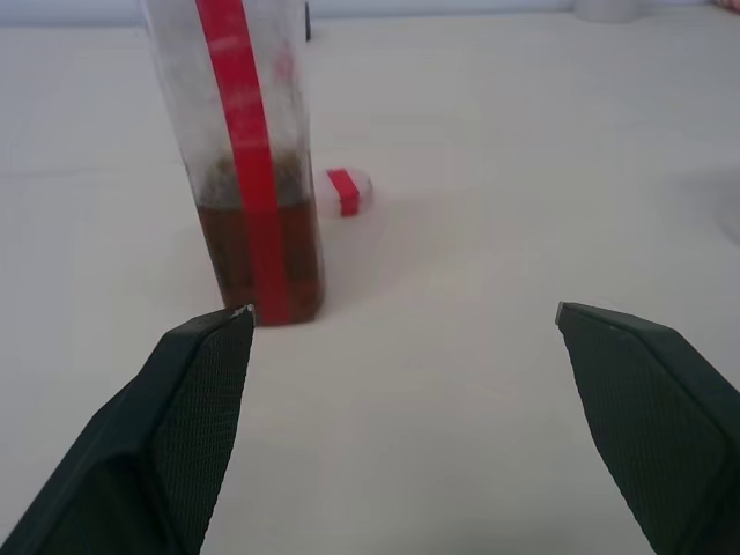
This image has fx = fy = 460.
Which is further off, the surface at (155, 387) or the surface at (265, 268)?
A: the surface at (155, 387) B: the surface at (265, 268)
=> B
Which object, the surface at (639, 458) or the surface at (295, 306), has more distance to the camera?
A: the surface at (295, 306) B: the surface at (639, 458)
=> A
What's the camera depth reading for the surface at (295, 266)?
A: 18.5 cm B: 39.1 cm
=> A
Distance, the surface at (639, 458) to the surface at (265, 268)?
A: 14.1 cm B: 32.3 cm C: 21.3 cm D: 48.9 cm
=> A
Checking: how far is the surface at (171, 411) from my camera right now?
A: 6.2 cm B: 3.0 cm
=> A
